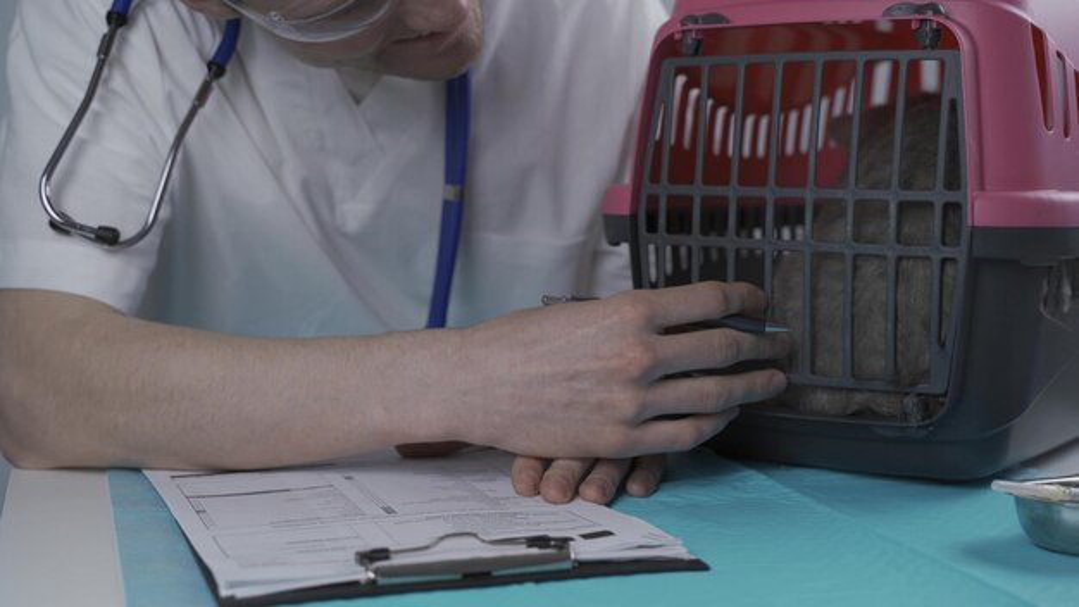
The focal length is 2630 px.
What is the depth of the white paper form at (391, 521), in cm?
127.1
